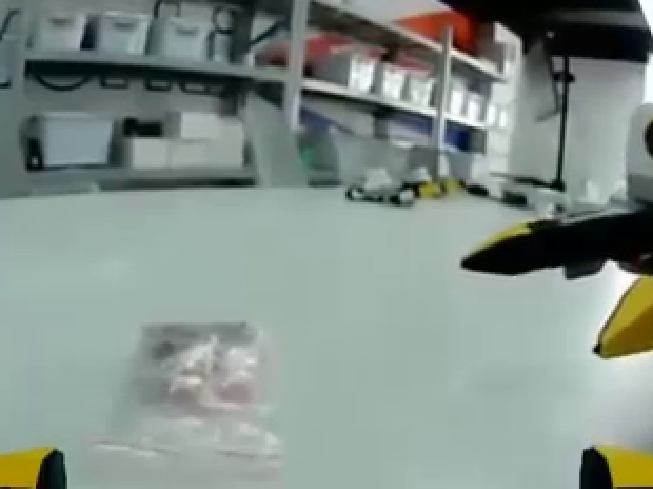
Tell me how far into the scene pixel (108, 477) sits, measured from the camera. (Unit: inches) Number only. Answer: 6.1
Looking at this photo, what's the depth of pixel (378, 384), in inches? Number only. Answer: 10.2
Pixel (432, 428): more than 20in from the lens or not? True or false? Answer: False
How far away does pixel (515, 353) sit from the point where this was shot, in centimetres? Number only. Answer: 31.7
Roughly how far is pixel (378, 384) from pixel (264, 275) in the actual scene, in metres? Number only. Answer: 0.225
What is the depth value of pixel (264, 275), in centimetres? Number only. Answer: 45.7
